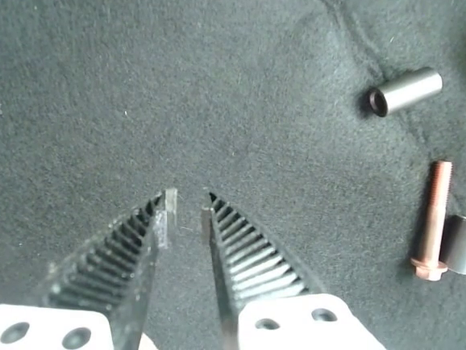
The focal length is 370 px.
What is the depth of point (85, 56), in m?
0.185
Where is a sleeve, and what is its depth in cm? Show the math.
Location: (405, 93)
Opposite edges: (398, 76), (411, 105)
Size in the image = sqrt((411 - 398)^2 + (105 - 76)^2) = 32 px
True size: about 1.6 cm
Depth = focal length * true size / size in the image = 370 * 1.6 / 32 = 18.5 cm
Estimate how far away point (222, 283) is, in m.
0.089
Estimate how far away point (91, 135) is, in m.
0.193
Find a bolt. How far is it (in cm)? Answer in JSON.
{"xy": [434, 222], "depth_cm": 21.1}
